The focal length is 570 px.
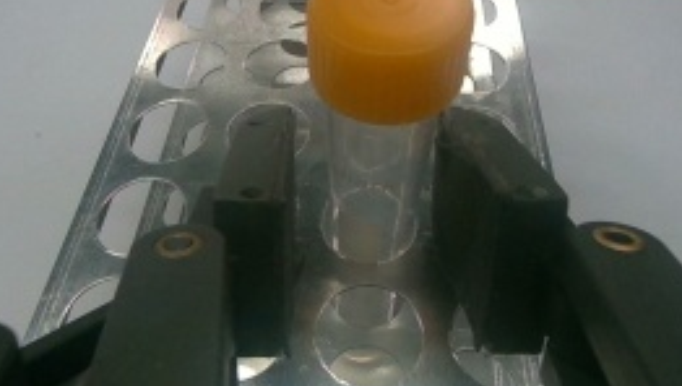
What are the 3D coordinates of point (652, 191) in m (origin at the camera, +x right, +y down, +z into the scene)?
(0.114, -0.001, 0.211)

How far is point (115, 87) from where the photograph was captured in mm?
244

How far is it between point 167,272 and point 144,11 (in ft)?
0.800

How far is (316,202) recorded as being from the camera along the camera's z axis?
3.99 inches

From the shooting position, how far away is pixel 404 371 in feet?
0.287

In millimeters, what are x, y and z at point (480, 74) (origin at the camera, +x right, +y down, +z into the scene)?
(34, -29, 138)

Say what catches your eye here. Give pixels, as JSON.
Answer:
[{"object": "metal rack", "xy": [167, 126]}, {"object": "orange-capped tube", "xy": [373, 126]}]

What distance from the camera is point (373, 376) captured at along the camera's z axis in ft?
0.287

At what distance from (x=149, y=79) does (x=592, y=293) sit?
0.109 m

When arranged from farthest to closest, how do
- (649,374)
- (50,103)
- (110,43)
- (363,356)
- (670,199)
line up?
(110,43) → (50,103) → (670,199) → (363,356) → (649,374)

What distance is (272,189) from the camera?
7.5 cm

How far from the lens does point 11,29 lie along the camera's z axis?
0.878ft

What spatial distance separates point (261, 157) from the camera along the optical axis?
0.268ft

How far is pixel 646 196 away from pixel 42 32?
27.5 centimetres

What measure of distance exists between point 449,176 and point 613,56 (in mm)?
204

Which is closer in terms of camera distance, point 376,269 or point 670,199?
point 376,269

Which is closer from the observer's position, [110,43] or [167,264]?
[167,264]

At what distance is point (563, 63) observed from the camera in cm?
25.1
